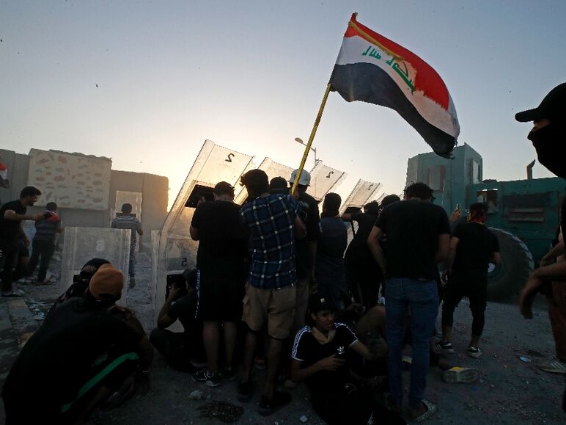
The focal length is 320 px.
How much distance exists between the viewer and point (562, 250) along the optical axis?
1.49 meters

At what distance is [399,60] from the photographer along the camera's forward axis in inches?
147

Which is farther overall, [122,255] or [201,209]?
[122,255]

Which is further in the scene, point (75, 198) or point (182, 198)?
point (75, 198)

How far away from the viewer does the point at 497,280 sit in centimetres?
623

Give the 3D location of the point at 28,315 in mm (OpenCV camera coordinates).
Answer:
(-3581, 1449, 4652)

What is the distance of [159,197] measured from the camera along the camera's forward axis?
65.4 feet

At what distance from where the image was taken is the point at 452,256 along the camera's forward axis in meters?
3.86

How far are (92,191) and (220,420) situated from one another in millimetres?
17289

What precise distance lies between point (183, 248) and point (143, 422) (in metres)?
2.04

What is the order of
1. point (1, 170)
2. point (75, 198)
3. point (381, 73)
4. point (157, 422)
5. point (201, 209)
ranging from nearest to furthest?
point (157, 422)
point (201, 209)
point (381, 73)
point (1, 170)
point (75, 198)

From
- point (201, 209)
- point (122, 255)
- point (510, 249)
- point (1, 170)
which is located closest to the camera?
point (201, 209)

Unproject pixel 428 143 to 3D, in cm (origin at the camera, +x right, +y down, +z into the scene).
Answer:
(180, -85, 385)

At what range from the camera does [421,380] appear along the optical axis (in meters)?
2.49

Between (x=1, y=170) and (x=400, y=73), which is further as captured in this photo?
(x=1, y=170)

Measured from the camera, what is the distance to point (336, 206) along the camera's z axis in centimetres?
408

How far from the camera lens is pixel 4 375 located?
3.00m

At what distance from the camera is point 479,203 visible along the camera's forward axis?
3.93 metres

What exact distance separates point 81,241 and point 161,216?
1666cm

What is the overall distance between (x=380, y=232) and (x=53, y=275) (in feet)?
26.2

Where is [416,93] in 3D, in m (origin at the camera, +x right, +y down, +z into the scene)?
(1.56, -1.38, 3.63)

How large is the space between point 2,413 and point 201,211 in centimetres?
210

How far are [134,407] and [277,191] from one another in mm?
2138
